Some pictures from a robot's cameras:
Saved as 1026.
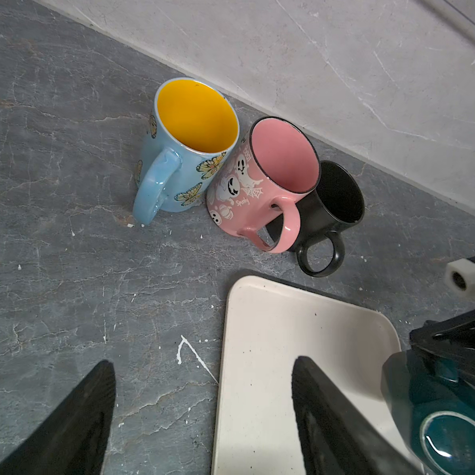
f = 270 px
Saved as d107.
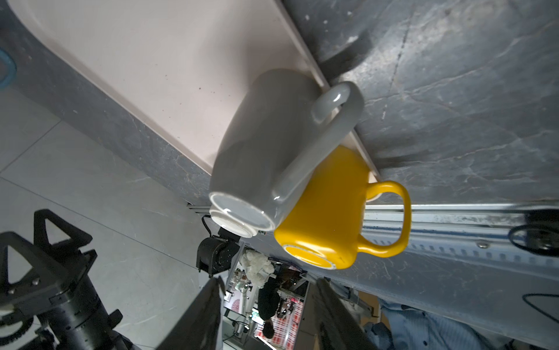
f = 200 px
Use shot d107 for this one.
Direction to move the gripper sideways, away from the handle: left.
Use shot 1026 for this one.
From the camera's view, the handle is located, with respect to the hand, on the left.
